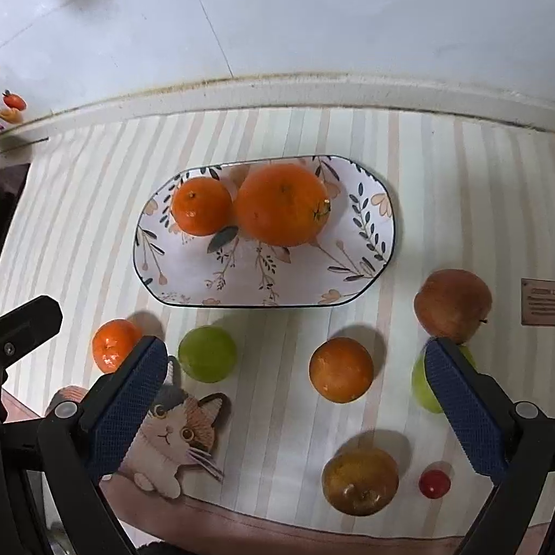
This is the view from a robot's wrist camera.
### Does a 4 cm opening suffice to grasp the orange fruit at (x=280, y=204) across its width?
No

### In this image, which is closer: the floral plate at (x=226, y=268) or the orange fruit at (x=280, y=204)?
The orange fruit

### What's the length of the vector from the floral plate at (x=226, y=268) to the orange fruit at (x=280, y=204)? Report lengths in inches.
Approximately 4.2 in

